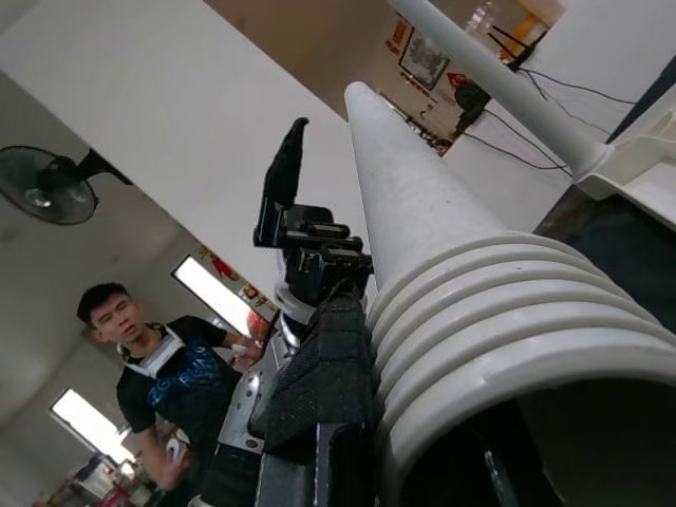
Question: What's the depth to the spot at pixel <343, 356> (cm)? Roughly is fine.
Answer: Around 7 centimetres.

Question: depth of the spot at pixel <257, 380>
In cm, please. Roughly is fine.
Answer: Around 32 centimetres.

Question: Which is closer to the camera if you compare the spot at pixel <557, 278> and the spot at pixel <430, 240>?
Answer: The spot at pixel <557, 278>.

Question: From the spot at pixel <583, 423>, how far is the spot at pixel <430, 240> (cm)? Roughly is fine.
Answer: Around 5 centimetres.

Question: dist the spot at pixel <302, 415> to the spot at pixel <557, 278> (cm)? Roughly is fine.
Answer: Around 5 centimetres.

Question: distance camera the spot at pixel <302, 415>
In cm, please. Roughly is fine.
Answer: Around 6 centimetres.

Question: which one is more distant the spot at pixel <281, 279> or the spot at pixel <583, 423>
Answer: The spot at pixel <281, 279>.

